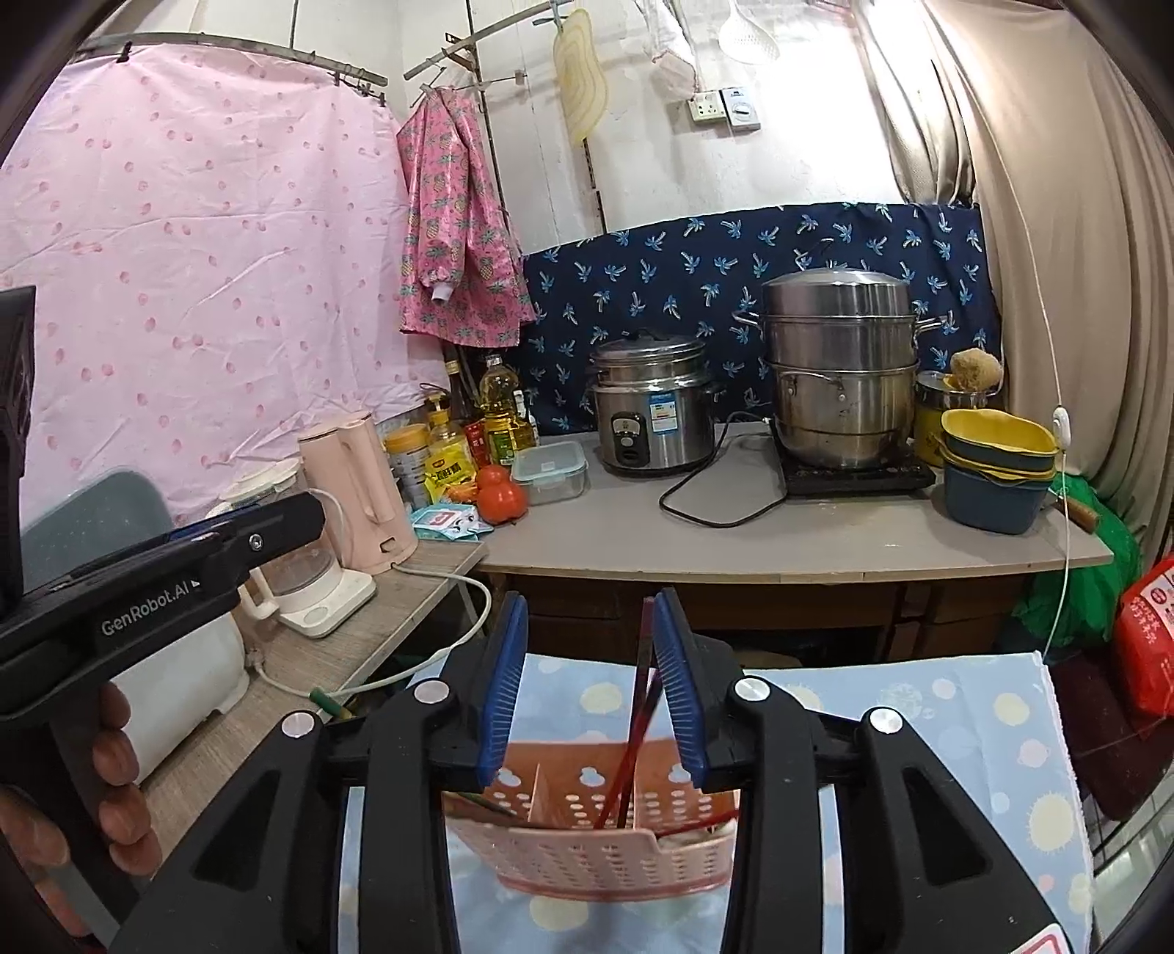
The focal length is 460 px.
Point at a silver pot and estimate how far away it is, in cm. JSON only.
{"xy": [654, 385], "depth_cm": 82.2}
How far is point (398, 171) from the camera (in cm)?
90.7
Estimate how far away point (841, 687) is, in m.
0.385
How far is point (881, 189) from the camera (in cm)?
77.8
